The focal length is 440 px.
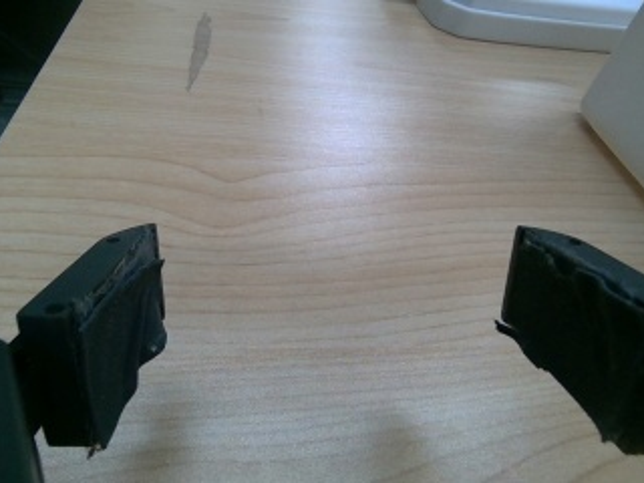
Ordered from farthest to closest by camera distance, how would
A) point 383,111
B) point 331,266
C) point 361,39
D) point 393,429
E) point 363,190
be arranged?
point 361,39
point 383,111
point 363,190
point 331,266
point 393,429

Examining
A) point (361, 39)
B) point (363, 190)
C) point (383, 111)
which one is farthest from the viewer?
point (361, 39)

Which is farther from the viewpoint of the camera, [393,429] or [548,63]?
[548,63]

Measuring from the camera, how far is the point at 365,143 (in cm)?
20.7

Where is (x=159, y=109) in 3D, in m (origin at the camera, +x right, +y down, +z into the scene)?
(-0.075, -0.061, 0.197)

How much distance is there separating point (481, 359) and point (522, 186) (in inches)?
3.89

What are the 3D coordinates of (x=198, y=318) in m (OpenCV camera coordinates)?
(-0.038, 0.024, 0.130)

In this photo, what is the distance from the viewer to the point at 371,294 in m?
0.15

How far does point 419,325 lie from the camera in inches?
5.66

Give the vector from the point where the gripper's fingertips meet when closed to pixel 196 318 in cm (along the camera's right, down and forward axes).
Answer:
(-4.0, 2.1, 1.8)

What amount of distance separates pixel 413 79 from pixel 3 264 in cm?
22.4

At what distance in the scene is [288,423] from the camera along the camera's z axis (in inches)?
4.53

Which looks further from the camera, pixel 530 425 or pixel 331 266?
pixel 331 266

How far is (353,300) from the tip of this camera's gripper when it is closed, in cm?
3.9

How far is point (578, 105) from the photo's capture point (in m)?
0.27

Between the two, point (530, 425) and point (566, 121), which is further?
point (566, 121)

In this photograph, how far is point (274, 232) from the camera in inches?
6.27

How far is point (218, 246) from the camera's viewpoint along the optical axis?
0.15 m

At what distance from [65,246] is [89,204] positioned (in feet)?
0.07

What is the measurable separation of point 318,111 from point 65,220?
128 mm

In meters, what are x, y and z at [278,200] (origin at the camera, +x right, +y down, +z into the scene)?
(-0.017, -0.016, 0.171)

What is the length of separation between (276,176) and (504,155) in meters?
0.12

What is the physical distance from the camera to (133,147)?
17.6 cm

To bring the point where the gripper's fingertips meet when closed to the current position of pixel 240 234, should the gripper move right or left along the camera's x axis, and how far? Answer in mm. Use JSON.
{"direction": "left", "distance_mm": 31}

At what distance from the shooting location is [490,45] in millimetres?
313

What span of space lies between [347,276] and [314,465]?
0.06 m

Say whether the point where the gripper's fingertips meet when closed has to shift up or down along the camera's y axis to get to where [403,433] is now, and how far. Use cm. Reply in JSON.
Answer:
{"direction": "down", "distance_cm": 5.0}
